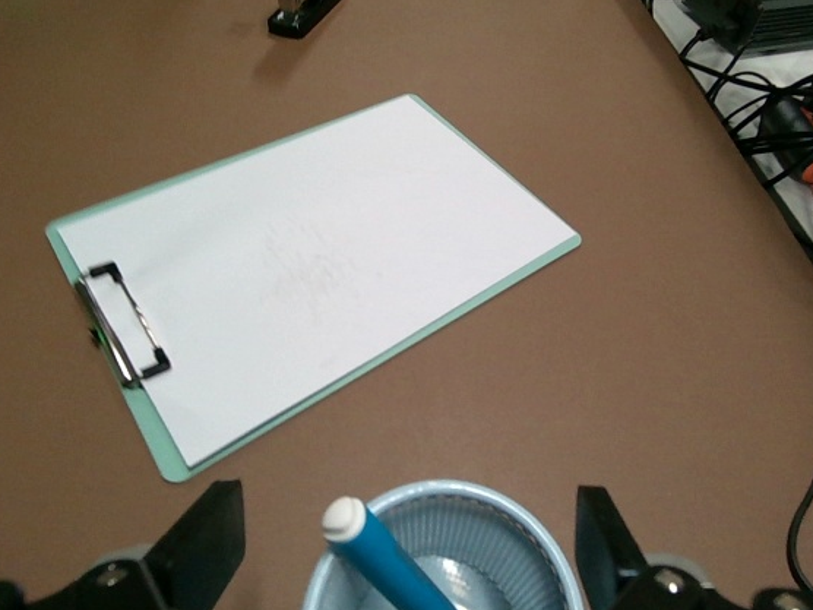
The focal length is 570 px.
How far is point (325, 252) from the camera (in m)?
0.39
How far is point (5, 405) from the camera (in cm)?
30.5
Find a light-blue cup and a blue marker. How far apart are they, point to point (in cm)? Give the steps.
Light-blue cup: at (486, 552), depth: about 23.1 cm
Blue marker: at (353, 530), depth: about 17.3 cm
Difference in the image plane: about 5.5 cm
Depth difference = 23.1 - 17.3 = 5.8 cm
Total distance = sqrt(difference in the image plane^2 + depth difference^2) = sqrt(5.5^2 + 5.8^2) = 8.0 cm
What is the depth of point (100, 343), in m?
0.33
